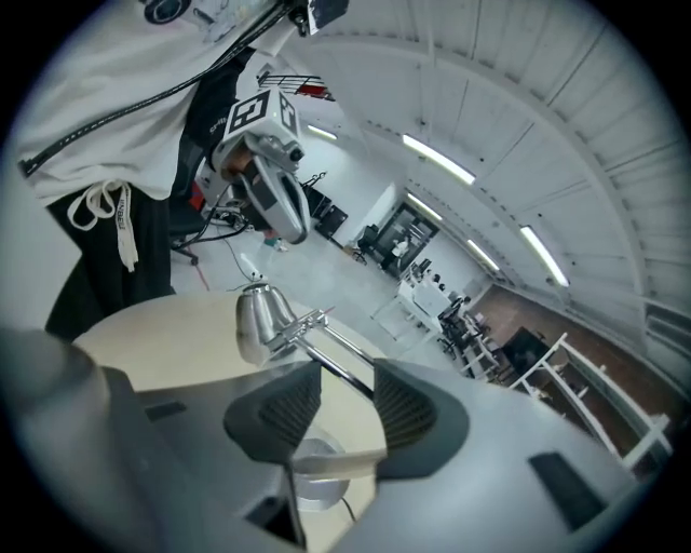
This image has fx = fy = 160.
- Between the surface at [473, 186] and the surface at [449, 260], which is at greater depth?
= surface at [449, 260]
- How far into the scene is the surface at [369, 320], counting from the camera? In meters, please. Number only.
= 2.42
- For the log: distance between the surface at [314, 179] and the surface at [423, 187]? In meters, please. Number only.
= 3.21
- How far is it from the surface at [369, 320] over to the surface at [280, 254]? In meters, please. Number only.
= 1.71
- What is the distance between the camera and the surface at [280, 254]? In meters, please. Number only.
= 2.41
